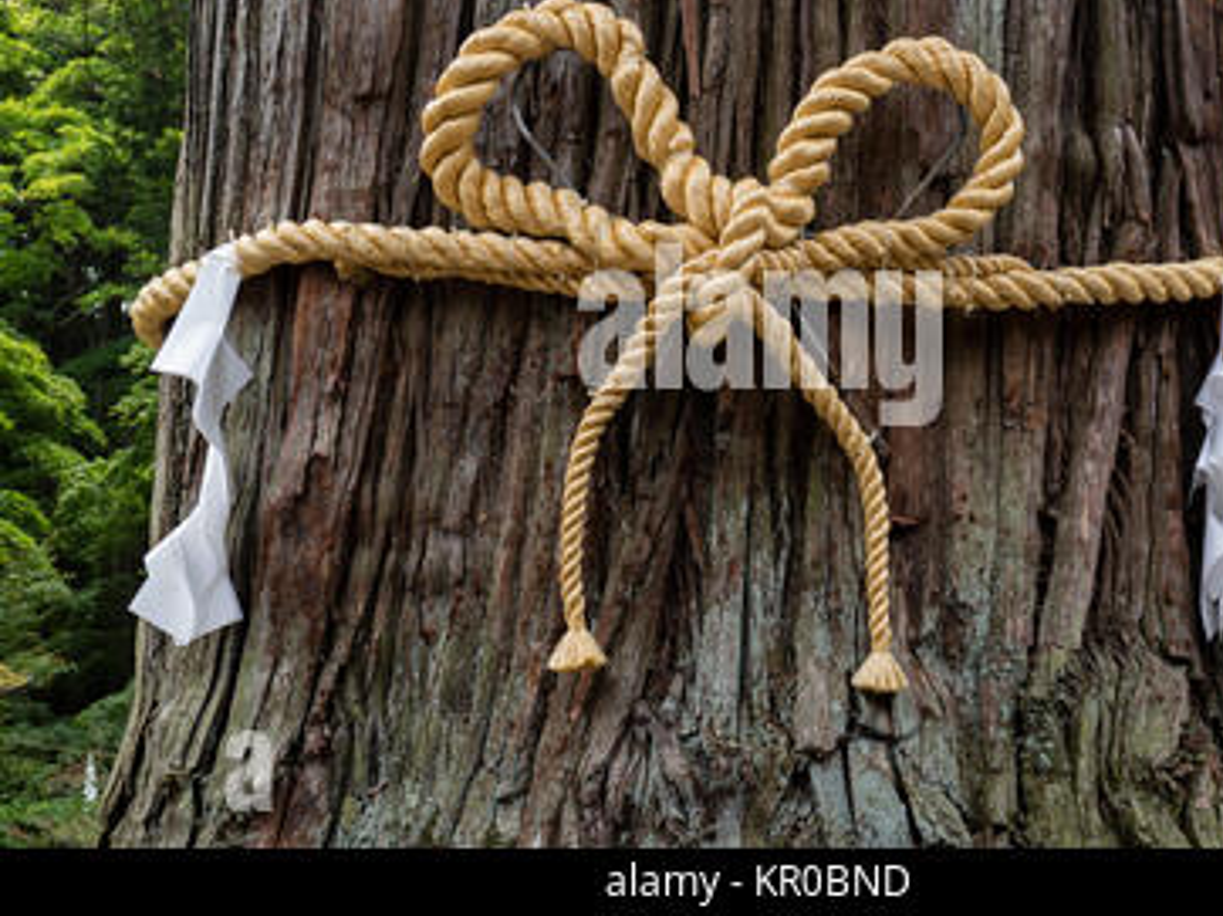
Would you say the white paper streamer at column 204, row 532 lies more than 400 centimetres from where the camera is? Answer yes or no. no
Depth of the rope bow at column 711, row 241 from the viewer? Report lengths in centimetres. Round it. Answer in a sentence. The estimated depth of the rope bow at column 711, row 241 from the camera is 301 centimetres.
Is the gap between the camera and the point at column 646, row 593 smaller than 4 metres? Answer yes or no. yes
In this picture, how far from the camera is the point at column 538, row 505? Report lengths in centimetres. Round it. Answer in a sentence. From the viewpoint of this photo, the point at column 538, row 505 is 307 centimetres away.
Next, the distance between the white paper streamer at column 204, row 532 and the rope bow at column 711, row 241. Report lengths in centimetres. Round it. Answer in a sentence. distance from the white paper streamer at column 204, row 532 to the rope bow at column 711, row 241 is roughly 82 centimetres
